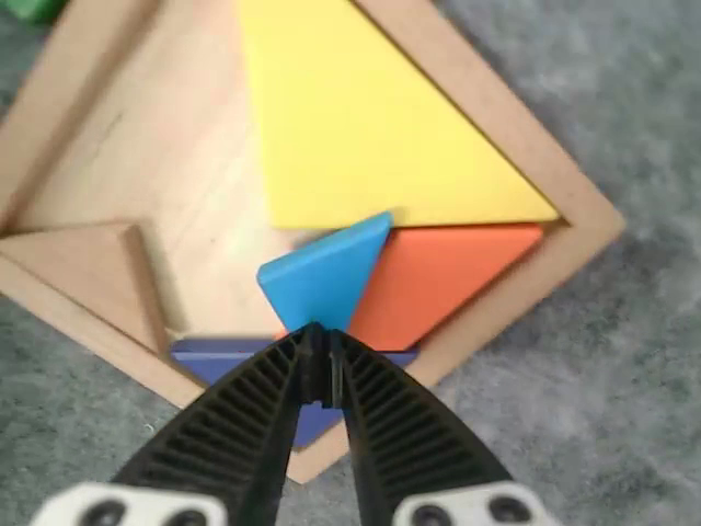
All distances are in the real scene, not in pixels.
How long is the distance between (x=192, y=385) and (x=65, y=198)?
2.32 inches

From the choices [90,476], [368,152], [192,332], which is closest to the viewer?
[368,152]

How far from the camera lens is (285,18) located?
10.1cm

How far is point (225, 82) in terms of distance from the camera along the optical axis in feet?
0.368

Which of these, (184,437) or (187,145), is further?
(187,145)

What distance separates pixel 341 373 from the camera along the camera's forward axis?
0.110m

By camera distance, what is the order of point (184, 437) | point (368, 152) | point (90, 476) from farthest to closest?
point (90, 476) → point (368, 152) → point (184, 437)

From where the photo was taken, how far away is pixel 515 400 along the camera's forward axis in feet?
0.499

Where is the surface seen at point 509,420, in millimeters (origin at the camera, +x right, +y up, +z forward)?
(47, -49, 155)

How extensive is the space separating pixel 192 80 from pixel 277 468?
0.086 meters

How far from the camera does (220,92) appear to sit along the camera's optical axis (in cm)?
11.3

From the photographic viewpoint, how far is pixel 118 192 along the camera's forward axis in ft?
0.404

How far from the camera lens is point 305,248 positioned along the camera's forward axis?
0.388 feet

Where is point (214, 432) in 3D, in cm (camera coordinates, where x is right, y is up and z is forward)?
(-2.6, -3.0, 8.8)

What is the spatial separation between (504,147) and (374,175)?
0.098 ft

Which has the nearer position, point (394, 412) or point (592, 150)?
point (394, 412)

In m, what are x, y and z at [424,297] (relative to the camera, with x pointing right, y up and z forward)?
(0.016, -0.009, 0.127)

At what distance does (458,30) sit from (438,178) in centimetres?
3.2

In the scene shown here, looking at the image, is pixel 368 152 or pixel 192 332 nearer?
pixel 368 152

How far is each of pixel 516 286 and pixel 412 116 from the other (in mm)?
51

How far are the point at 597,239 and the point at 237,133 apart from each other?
0.090m

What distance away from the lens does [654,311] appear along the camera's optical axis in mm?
140

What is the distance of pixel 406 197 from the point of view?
116 mm
